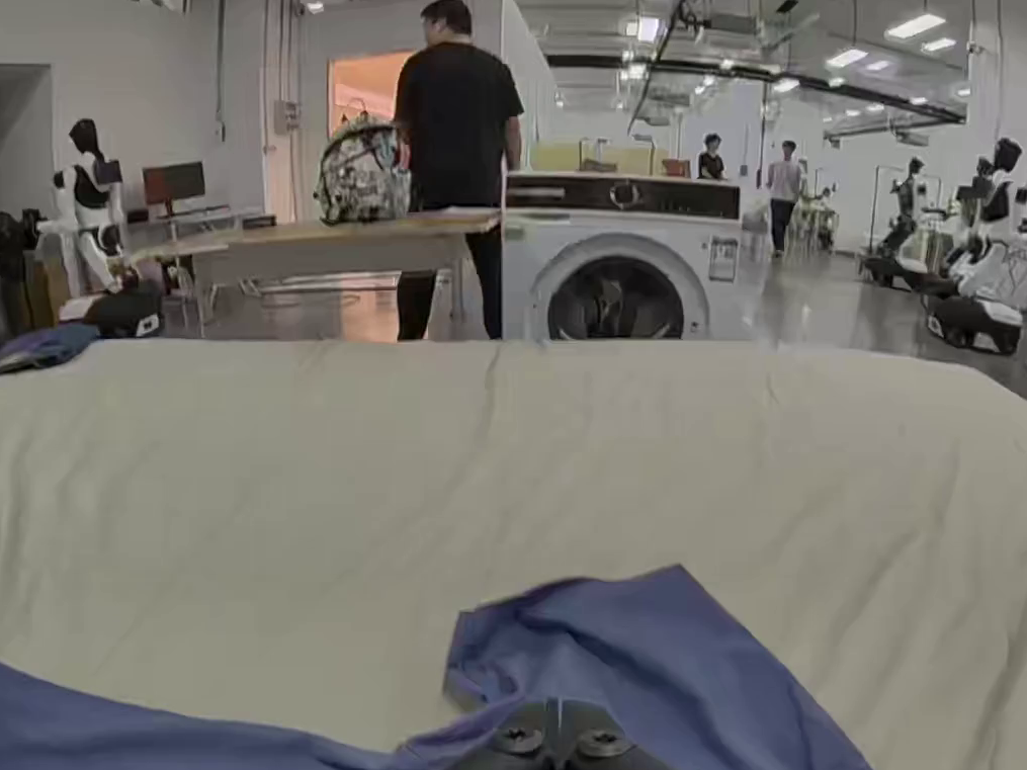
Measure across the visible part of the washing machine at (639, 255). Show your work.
Actual size ~ 59.9 cm
Opposite edges: (503, 255), (745, 255)
Size in the image = 745 - 503 = 242 px
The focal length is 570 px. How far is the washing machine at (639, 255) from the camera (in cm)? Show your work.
Distance = focal length * actual size / size in the image = 570 * 59.9 / 242 = 141.1 cm
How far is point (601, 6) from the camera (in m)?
6.450
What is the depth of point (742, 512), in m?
0.452
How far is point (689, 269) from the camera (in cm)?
135.1
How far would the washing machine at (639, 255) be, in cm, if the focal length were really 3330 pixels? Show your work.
Distance = focal length * actual size / size in the image = 3330 * 59.9 / 242 = 824.2 cm
